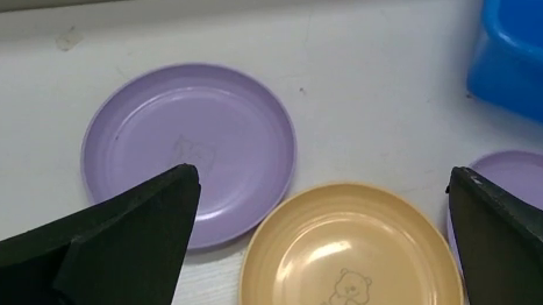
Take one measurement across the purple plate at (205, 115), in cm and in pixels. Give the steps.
Physical size ~ 19.9 cm
Opposite edges: (104, 106), (284, 194)
Size in pixels = sqrt((284 - 104)**2 + (194 - 106)**2) = 200 px
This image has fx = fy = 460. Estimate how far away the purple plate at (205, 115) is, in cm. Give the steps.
Distance = focal length * physical size / size in pixels = 460 * 19.9 / 200 = 45.8 cm
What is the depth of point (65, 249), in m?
0.081
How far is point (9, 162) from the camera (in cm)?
42.0
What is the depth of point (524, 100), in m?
0.530
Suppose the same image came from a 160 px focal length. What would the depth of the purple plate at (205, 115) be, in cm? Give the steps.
Distance = focal length * physical size / size in pixels = 160 * 19.9 / 200 = 15.9 cm
